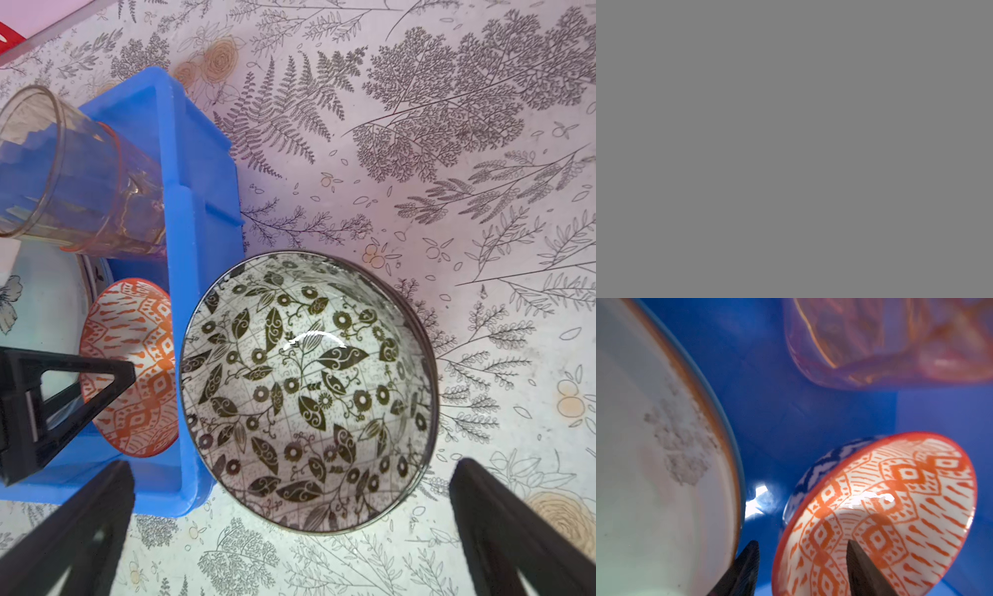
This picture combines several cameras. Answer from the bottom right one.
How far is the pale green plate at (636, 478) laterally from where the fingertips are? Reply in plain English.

In the left-right direction, the pale green plate at (636, 478) is displaced from the claw by 6.8 cm left.

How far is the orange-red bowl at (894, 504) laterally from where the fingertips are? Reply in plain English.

In the left-right direction, the orange-red bowl at (894, 504) is displaced from the claw by 7.2 cm right.

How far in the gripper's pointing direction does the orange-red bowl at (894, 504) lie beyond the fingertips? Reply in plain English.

To be level with the orange-red bowl at (894, 504), the gripper must still advance 3.7 cm.

